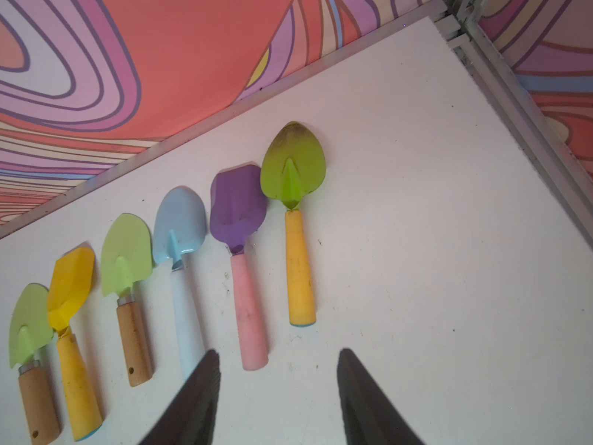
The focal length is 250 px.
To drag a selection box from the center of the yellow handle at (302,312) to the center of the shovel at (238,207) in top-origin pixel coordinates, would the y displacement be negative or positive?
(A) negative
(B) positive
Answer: (A) negative
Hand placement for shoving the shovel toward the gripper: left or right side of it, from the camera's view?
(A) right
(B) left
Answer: (B) left
